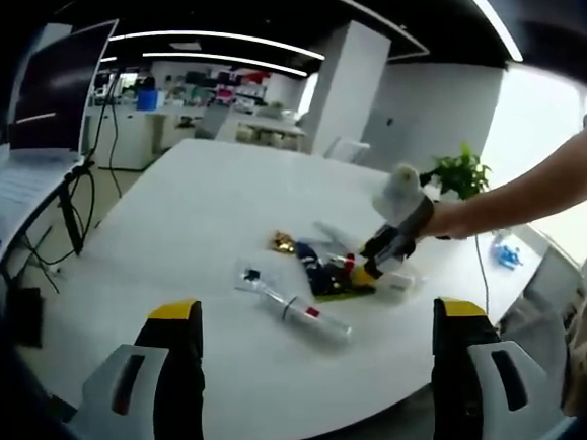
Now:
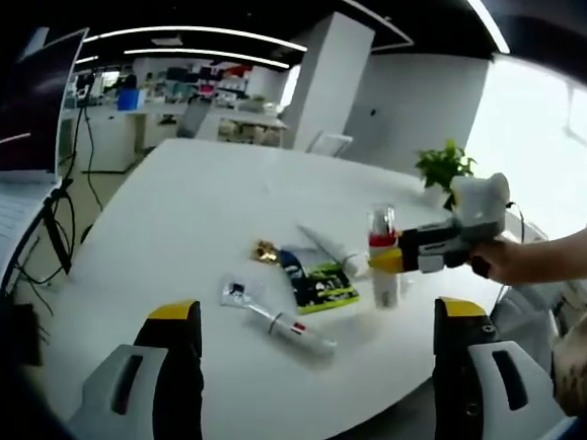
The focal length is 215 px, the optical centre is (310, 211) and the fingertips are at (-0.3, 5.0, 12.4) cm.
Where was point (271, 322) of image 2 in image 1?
[284, 308]
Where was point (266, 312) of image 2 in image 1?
[280, 298]
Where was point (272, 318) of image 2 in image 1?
[285, 304]
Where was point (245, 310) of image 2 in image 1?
[259, 295]
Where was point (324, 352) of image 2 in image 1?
[338, 338]
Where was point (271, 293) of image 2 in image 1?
[286, 280]
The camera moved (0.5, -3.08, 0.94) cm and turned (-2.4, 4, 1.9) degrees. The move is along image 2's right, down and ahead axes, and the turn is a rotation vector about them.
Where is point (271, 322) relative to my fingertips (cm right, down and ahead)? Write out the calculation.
Same point in image 1: (284, 308)
Lens distortion: too large to triangulate
Estimated depth ≈ 24.0 cm
Right of the camera ≈ -5.0 cm
Down from the camera ≈ 14.0 cm
From the fingertips = (right, down, depth) - fingertips = (-5.0, 14.0, 24.0) - (-0.3, 5.0, 12.4) = (-4.7, 9.0, 11.6) cm
Would closing now pinch that exact spot? no
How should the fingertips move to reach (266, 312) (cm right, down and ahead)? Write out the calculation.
Same point in image 1: (280, 298)
Lens distortion: too large to triangulate
Estimated depth ≈ 25.1 cm
Right of the camera ≈ -5.8 cm
Down from the camera ≈ 13.1 cm
From the fingertips = (right, down, depth) - fingertips = (-5.8, 13.1, 25.1) - (-0.3, 5.0, 12.4) = (-5.5, 8.1, 12.7) cm
Would closing now pinch that exact spot? no
